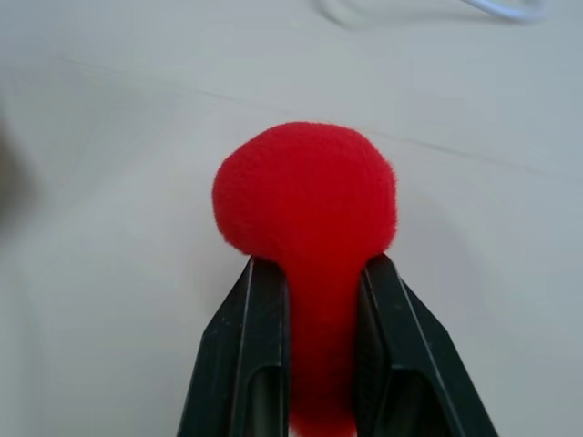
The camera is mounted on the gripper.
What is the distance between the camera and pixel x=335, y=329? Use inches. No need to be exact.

3 inches

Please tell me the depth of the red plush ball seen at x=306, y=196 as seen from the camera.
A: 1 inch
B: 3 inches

B

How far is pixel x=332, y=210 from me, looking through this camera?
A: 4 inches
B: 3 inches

B

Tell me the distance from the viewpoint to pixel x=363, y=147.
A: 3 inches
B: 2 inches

A

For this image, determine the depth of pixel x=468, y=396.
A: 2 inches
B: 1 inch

A

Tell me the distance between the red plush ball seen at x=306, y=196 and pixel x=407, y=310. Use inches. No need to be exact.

1 inch

